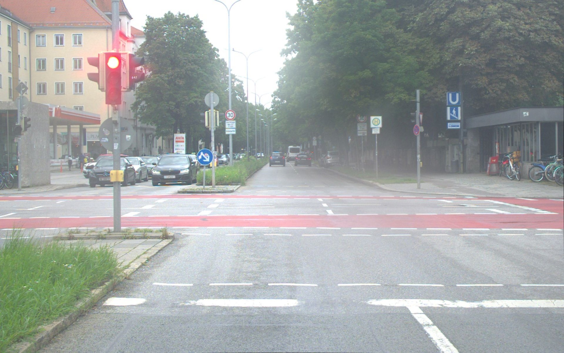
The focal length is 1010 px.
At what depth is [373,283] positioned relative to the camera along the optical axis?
11419 millimetres

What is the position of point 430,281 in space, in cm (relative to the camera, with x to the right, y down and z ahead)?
(177, 127, 1184)

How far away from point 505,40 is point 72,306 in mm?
47445

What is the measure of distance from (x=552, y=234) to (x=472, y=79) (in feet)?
122

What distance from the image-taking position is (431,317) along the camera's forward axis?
9185 millimetres

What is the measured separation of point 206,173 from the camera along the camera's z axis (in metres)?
44.6

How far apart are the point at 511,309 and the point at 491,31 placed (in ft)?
181

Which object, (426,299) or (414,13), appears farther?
(414,13)

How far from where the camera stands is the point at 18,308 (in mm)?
7732

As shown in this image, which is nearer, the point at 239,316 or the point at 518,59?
the point at 239,316

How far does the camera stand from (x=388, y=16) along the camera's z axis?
2187 inches

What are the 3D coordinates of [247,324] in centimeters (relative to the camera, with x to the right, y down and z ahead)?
(-28, 129, 865)

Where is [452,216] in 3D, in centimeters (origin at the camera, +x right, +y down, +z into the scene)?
(392, 98, 2285)

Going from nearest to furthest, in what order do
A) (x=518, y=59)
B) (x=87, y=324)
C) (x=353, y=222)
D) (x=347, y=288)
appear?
(x=87, y=324), (x=347, y=288), (x=353, y=222), (x=518, y=59)

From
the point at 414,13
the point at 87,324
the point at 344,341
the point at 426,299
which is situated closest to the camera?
the point at 344,341

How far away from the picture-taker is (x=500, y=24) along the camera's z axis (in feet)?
171

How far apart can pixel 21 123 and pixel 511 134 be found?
23062mm

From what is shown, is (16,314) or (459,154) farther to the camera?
(459,154)

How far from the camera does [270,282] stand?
458 inches

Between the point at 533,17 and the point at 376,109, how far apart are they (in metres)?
12.1

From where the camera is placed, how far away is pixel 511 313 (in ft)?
30.9

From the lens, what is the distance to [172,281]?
1157cm

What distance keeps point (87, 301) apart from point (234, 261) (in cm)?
477
